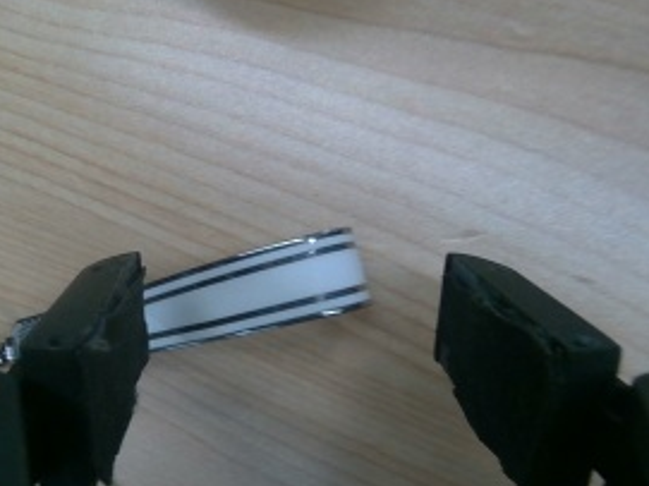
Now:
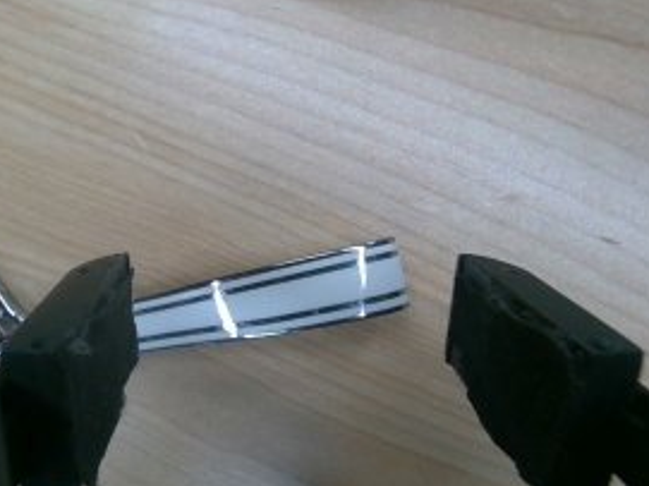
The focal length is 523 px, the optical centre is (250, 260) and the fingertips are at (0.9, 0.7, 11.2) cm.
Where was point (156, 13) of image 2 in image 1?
[95, 52]
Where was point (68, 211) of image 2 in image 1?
[9, 256]
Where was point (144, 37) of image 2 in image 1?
[84, 76]
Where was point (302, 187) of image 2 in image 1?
[241, 227]
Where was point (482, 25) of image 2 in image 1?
[429, 47]
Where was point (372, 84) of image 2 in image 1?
[313, 116]
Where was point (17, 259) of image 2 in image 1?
out of view
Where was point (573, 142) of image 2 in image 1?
[536, 170]
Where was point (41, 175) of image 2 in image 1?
out of view
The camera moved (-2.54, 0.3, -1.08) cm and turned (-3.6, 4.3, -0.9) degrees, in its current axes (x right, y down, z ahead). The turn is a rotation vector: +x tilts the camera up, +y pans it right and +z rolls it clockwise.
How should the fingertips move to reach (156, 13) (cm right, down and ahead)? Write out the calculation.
Same point in image 1: (95, 52)
Lens distortion: small
With the camera's turn undone = (95, 52) rotated by (3.6, -4.3, 0.9) degrees = (50, 4)
Parallax in x = 50 - 156 = -106 px
Pixels from centre = 50 - 250 = -200 px
Depth = (focal length · move right - pixels from centre · move ahead) / parallax = (523 · (-2.54) - (-200) · (-1.08)) / (-106) = (-1328.42 - 216) / (-106) = -1544.42 / (-106) = 14.6 cm
Right of the camera = (x - centre x) · depth / focal length = (156 - 250) · 14.6 / 523 = -2.6 cm
Down from the camera = (y - centre y) · depth / focal length = (13 - 260) · 14.6 / 523 = -6.9 cm
From the fingertips = (right, down, depth) - fingertips = (-2.6, -6.9, 14.6) - (0.9, 0.7, 11.2) = (-3.5, -7.6, 3.4) cm
Between the fingers? no
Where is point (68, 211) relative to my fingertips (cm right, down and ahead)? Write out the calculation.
Same point in image 1: (9, 256)
Lens distortion: small
With the camera's turn undone = (9, 256) rotated by (3.6, -4.3, 0.9) degrees = (-41, 218)
Parallax in x = -41 - 68 = -109 px
Pixels from centre = -41 - 250 = -291 px
Depth = (focal length · move right - pixels from centre · move ahead) / parallax = (523 · (-2.54) - (-291) · (-1.08)) / (-109) = (-1328.42 - 314.28) / (-109) = -1642.7 / (-109) = 15.1 cm
Right of the camera = (x - centre x) · depth / focal length = (68 - 250) · 15.1 / 523 = -5.3 cm
Down from the camera = (y - centre y) · depth / focal length = (211 - 260) · 15.1 / 523 = -1.4 cm
From the fingertips = (right, down, depth) - fingertips = (-5.3, -1.4, 15.1) - (0.9, 0.7, 11.2) = (-6.2, -2.1, 3.9) cm
Between the fingers? no
